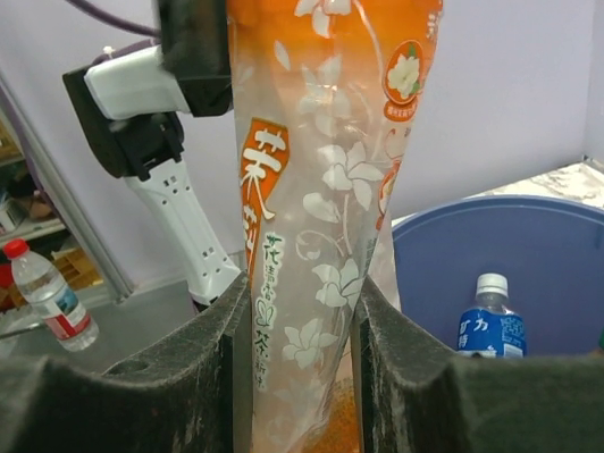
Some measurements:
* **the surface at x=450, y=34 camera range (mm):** 791
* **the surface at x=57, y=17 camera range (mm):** 688
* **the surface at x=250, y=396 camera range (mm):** 110
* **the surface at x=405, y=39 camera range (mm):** 84
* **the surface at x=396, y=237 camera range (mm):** 419
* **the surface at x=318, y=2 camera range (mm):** 80
